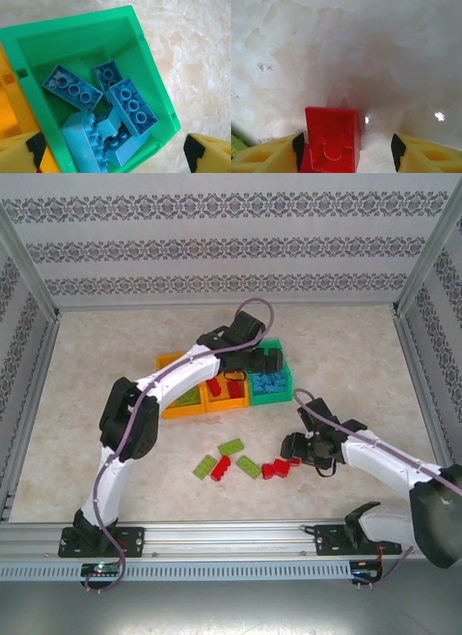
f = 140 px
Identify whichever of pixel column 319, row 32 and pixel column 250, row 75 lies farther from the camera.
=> Pixel column 250, row 75
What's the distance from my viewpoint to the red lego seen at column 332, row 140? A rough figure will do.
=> 0.10 meters
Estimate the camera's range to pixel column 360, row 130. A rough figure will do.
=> 0.11 meters
